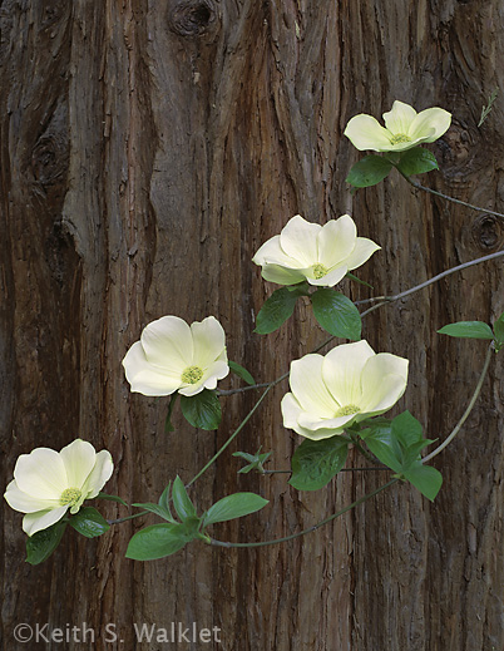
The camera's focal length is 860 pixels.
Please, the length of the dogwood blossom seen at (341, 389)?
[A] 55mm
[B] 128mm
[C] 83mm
[B]
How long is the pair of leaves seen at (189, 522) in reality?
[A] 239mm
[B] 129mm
[B]
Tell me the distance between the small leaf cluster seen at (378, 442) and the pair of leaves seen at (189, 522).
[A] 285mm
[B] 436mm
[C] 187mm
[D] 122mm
[C]
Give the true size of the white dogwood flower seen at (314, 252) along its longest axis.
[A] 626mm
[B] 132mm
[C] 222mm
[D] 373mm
[B]
